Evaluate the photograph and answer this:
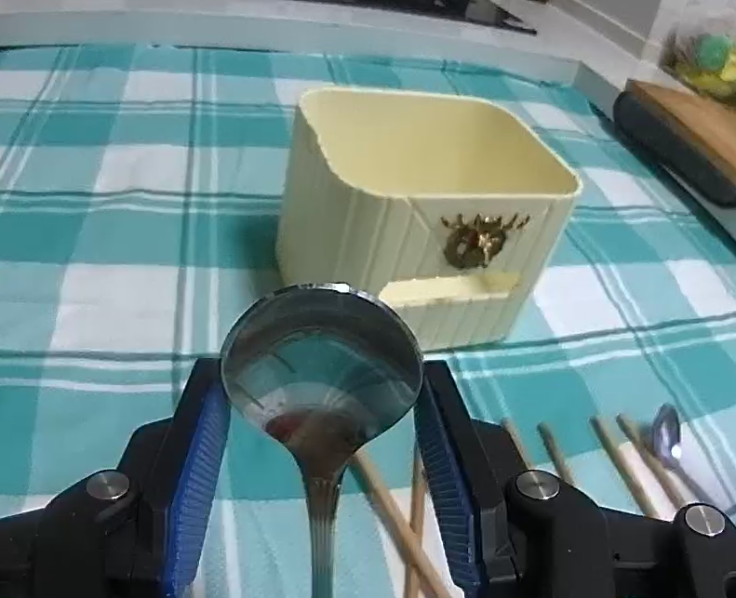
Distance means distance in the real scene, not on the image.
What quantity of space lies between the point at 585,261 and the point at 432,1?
0.63 metres

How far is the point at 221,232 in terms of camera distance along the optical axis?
0.42 meters

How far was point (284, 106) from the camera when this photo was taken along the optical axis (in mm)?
600

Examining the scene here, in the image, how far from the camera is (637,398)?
15.11 inches

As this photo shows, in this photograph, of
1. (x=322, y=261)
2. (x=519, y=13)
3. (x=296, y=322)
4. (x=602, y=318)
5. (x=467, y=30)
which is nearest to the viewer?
(x=296, y=322)

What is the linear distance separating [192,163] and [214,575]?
0.36m

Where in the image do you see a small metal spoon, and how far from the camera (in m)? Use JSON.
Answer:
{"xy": [665, 433], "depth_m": 0.338}

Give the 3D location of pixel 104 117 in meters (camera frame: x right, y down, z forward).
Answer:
(-0.263, -0.178, 0.511)

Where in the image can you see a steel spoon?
(324, 350)

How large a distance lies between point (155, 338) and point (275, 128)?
297mm

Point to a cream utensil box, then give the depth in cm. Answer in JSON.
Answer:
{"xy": [352, 219], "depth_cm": 28.8}

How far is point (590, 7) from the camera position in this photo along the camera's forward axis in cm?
106.4

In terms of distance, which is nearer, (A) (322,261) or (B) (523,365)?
(A) (322,261)

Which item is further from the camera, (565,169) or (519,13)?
(519,13)

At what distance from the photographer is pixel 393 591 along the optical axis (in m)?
0.26

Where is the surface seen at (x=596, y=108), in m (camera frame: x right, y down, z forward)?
(0.362, -0.285, 0.809)

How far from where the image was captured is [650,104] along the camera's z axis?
0.69 m

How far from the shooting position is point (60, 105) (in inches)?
20.23

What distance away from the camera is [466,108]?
1.314 feet

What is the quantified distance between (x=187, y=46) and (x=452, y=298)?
533 mm
